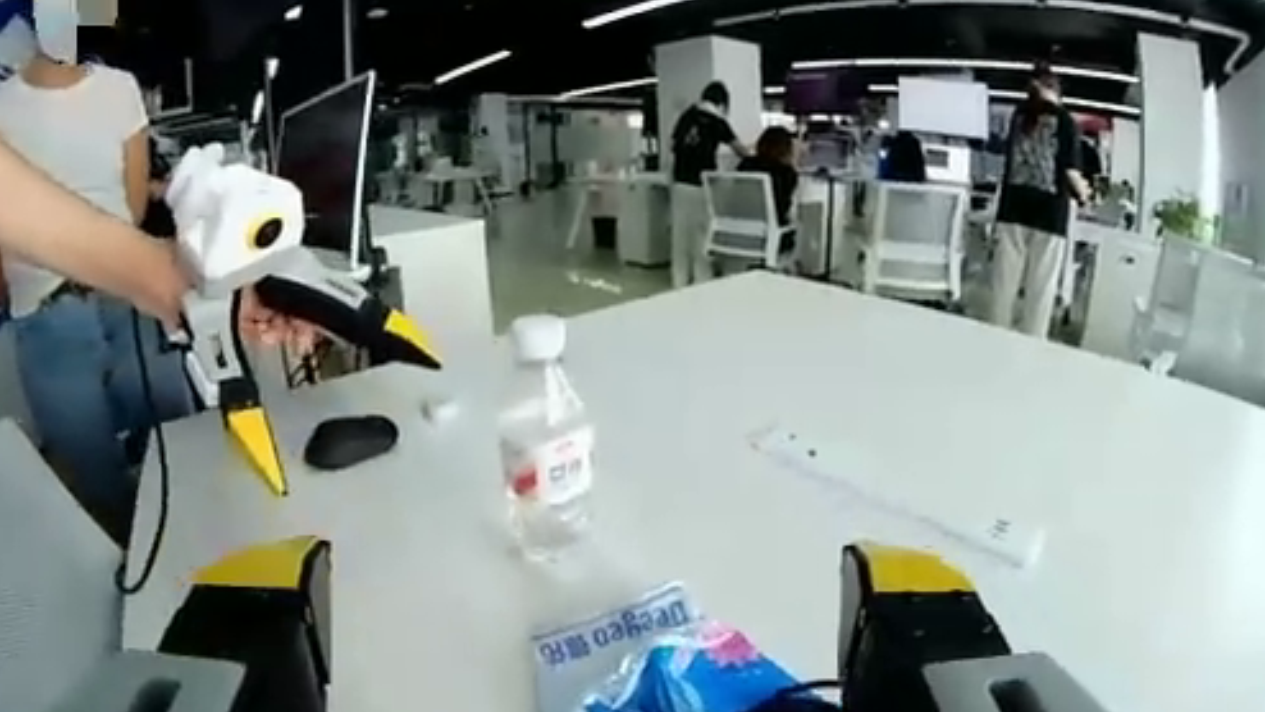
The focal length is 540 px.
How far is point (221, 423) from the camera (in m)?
0.553
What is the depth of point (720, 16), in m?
4.933
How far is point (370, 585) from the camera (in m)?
0.326
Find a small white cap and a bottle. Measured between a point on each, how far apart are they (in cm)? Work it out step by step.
Small white cap: at (539, 336), depth ≈ 30.8 cm
Bottle: at (544, 428), depth ≈ 31.2 cm
Offset across the image ≈ 5.5 cm
Depth offset = 31.2 − 30.8 = 0.4 cm
Distance = √(offset across the image² + depth offset²) = √(5.5² + 0.4²) = 5.5 cm
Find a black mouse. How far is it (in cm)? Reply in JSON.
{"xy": [344, 441], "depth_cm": 47.9}
